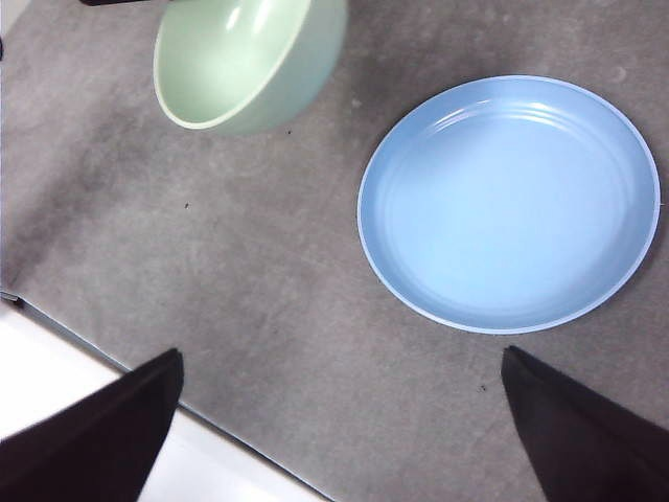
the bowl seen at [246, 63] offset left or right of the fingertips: 68 mm to the left
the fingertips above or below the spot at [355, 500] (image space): Above
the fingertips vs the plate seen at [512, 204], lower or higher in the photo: Lower
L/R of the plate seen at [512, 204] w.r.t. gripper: Right
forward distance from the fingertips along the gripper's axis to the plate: 231 mm
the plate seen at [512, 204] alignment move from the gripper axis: 124 mm to the right; 22 mm down
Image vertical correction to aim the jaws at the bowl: Up
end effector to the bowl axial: 251 mm
